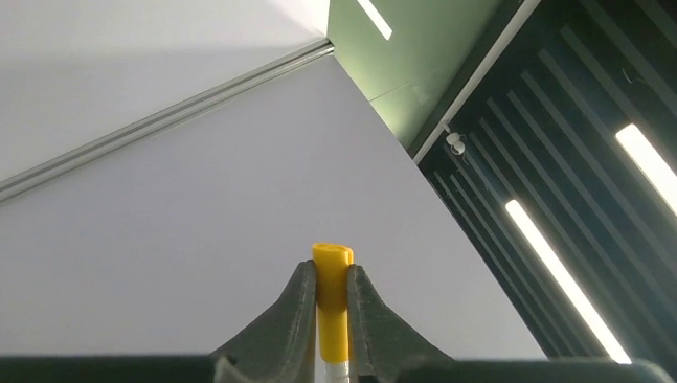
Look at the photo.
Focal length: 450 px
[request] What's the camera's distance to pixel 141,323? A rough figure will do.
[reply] 833 mm
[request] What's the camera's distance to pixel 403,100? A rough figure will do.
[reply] 2446 mm
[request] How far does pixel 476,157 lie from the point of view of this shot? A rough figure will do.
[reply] 2842 mm
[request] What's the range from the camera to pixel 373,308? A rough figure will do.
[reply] 100 mm
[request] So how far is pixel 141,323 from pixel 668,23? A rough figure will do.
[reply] 1960 mm
